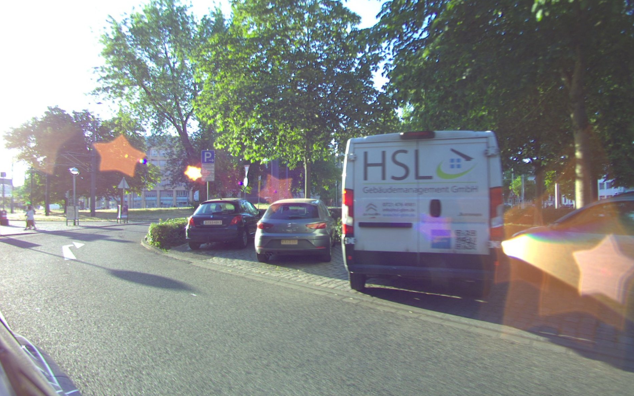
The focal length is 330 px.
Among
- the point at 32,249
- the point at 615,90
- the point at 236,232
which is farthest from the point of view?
the point at 32,249

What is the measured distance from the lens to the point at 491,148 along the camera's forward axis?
4192mm

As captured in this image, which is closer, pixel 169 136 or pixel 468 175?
pixel 468 175

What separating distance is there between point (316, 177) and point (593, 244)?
36.0m

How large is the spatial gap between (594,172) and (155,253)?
36.2 ft

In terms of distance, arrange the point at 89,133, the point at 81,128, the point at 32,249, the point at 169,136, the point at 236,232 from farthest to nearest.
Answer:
1. the point at 89,133
2. the point at 81,128
3. the point at 169,136
4. the point at 32,249
5. the point at 236,232

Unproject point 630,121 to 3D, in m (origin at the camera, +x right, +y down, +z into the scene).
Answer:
(7.74, -1.83, 8.41)

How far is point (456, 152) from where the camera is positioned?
4.24m

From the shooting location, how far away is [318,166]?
41.6 metres

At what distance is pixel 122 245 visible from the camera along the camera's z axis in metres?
11.5

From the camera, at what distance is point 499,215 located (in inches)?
162

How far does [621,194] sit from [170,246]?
1102cm

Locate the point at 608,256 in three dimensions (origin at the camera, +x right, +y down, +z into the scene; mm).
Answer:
(3769, 730, 4408)

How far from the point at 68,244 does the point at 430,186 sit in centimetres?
1351

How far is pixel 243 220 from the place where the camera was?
9.67 m

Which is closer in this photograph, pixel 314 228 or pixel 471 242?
pixel 471 242

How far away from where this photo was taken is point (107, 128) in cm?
4405

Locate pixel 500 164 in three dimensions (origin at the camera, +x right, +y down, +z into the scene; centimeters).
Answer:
(220, -39, 407)

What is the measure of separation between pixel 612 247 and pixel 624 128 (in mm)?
6395

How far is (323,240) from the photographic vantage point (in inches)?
283

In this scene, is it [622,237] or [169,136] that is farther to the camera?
[169,136]

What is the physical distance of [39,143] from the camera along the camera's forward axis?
1885 inches

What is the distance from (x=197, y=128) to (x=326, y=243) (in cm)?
3468
